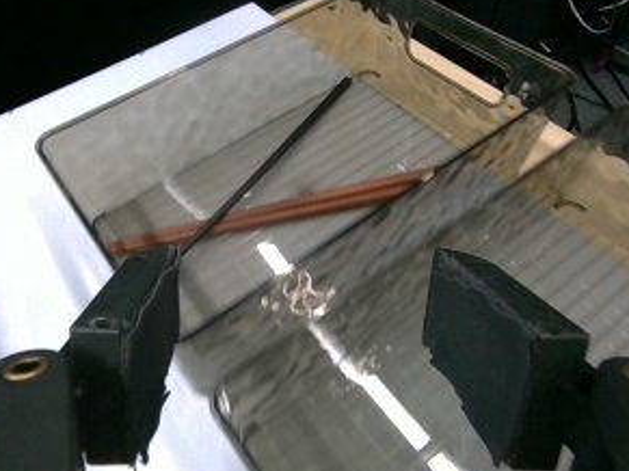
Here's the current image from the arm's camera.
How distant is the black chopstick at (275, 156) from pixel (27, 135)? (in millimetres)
208
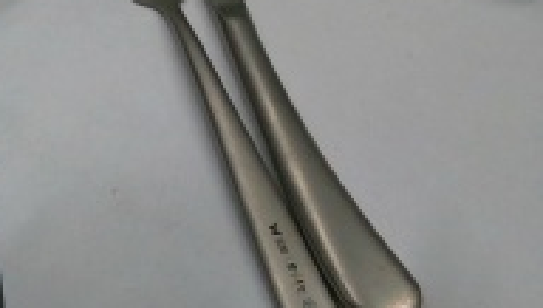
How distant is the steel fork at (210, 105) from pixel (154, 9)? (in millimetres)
51
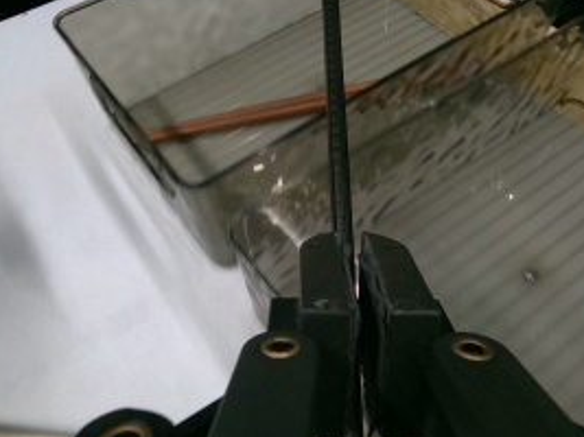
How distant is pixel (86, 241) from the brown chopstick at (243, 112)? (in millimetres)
126
